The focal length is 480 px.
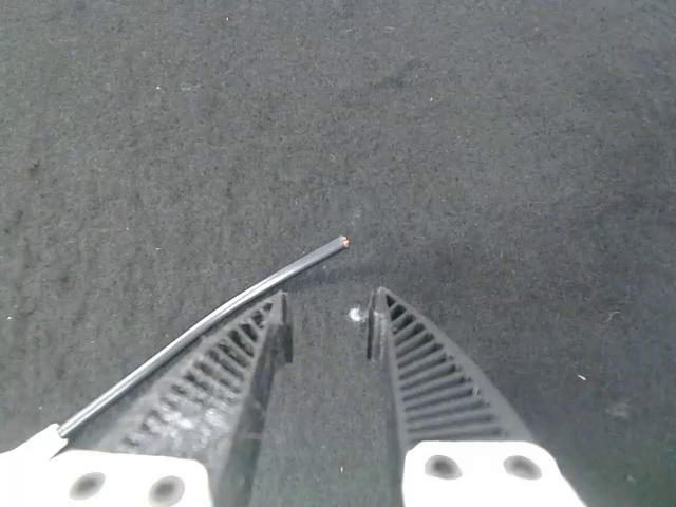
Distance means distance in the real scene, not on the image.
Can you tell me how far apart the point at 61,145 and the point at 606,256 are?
0.234 m

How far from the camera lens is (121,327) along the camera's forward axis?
19.1 cm

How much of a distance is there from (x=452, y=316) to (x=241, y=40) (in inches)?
6.20

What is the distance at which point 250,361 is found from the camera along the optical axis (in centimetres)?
10.5

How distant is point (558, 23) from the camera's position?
0.657 feet

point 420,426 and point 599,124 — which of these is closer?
point 420,426

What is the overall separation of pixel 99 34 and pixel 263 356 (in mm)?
211

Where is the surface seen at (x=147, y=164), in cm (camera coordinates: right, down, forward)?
(-8.2, -3.6, 21.3)

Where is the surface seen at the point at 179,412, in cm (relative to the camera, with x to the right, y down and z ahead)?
(-2.9, 3.1, 9.0)

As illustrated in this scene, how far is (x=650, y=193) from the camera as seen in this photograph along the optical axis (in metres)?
0.173

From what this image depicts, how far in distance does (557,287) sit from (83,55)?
0.240 meters

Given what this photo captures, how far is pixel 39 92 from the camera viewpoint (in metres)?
0.236

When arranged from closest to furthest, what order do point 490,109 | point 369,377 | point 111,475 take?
point 111,475
point 369,377
point 490,109

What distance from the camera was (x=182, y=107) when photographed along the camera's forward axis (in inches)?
8.62

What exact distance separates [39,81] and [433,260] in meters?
0.211

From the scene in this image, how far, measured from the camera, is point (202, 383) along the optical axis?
0.320ft

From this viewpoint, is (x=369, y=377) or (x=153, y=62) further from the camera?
(x=153, y=62)

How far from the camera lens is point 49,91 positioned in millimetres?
235

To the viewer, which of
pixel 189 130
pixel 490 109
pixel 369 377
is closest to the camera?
pixel 369 377

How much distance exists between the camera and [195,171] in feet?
0.680

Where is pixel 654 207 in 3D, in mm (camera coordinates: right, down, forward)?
(115, -14, 171)

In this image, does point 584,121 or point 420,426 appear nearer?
point 420,426

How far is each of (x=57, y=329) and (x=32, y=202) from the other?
0.203 ft
